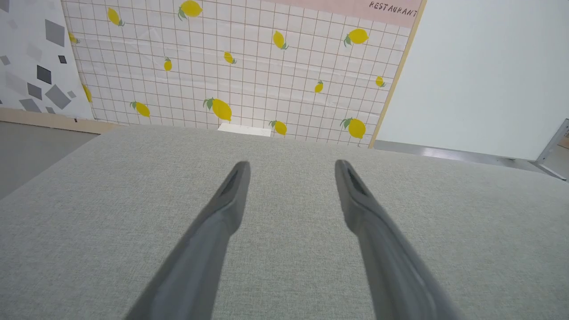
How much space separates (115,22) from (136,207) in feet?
2.81

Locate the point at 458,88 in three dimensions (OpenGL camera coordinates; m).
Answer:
(0.856, 0.314, -1.038)

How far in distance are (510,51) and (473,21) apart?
0.26 meters

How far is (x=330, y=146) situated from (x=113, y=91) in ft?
3.15

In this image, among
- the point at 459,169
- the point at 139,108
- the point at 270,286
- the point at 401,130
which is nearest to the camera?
the point at 270,286

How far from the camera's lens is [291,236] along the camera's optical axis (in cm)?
23.4

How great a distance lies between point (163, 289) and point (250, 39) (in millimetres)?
863

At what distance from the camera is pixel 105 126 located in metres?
0.98

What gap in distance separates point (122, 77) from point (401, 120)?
130.8cm

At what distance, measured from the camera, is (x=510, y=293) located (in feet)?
0.68

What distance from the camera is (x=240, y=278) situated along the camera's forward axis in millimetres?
191

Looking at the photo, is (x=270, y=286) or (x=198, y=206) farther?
(x=198, y=206)

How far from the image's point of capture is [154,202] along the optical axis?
0.25 metres

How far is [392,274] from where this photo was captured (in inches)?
2.37

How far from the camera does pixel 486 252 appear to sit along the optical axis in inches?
9.74

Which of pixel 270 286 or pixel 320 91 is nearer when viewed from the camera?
pixel 270 286

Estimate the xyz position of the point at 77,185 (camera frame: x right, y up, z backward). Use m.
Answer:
(-0.265, -0.042, -0.268)

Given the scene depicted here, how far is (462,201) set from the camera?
329 millimetres

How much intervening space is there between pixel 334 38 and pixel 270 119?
399 mm

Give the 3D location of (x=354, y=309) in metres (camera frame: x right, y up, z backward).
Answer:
(0.060, -0.134, -0.181)

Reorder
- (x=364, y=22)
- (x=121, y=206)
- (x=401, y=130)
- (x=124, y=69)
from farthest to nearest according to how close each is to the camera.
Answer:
(x=401, y=130)
(x=124, y=69)
(x=364, y=22)
(x=121, y=206)

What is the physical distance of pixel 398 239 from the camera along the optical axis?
0.222 feet
